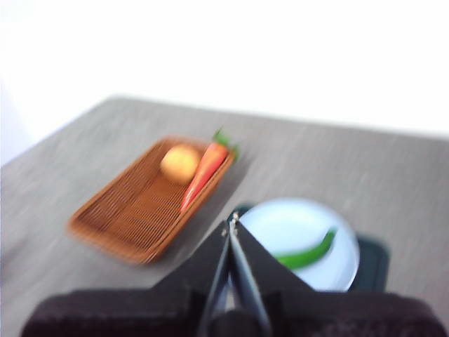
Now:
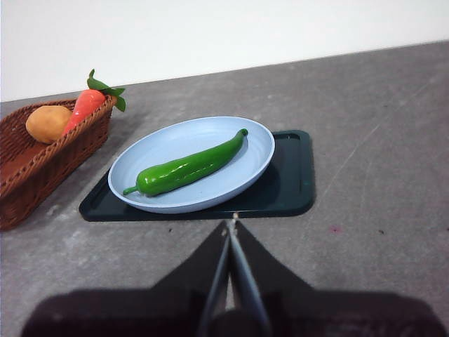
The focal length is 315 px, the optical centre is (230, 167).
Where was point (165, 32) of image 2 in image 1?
[280, 81]
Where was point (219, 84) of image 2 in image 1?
[318, 142]
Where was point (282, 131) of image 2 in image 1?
[366, 236]
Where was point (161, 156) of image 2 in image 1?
[262, 229]
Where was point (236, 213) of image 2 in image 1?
hidden
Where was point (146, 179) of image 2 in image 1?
hidden
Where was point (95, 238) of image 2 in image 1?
hidden
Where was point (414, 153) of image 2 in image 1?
out of view
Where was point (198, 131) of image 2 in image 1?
[294, 211]
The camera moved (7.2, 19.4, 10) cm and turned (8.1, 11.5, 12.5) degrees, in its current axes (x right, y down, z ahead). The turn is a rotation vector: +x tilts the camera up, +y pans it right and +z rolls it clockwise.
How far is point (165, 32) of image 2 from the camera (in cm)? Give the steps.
Match in image 1: (280, 81)
Lens distortion: small
Without the rotation = (280, 81) rotated by (-8.1, -11.5, -12.5) degrees = (202, 126)
Shift in y = 126 - 32 = 94 px
Pixels from centre = 126 - 167 = -41 px
Depth = (focal length · move down - pixels from centre · move ahead) / shift = (315 · 19.4 - (-41) · 10) / 94 = (6111 - (-410)) / 94 = 6521 / 94 = 69.4 cm
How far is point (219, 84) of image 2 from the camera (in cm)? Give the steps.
Match in image 1: (318, 142)
Lens distortion: small
Without the rotation = (318, 142) rotated by (-8.1, -11.5, -12.5) degrees = (250, 175)
Shift in y = 175 - 84 = 91 px
Pixels from centre = 175 - 167 = 8 px
Depth = (focal length · move down - pixels from centre · move ahead) / shift = (315 · 19.4 - 8 · 10) / 91 = (6111 - 80) / 91 = 6031 / 91 = 66.3 cm
